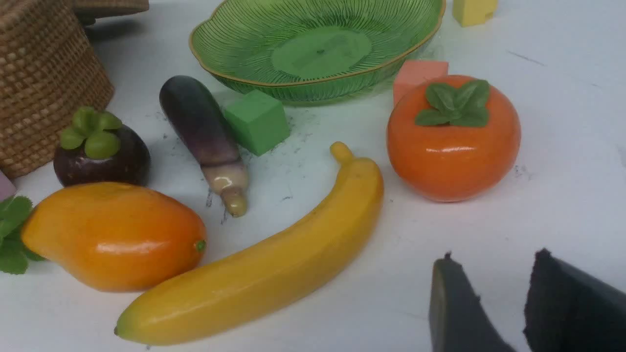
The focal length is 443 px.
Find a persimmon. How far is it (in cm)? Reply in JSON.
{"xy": [452, 141], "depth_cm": 25.5}
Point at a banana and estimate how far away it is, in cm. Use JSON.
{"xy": [264, 264], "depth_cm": 23.0}
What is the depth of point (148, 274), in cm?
24.1
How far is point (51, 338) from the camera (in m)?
0.265
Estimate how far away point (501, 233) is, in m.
0.271
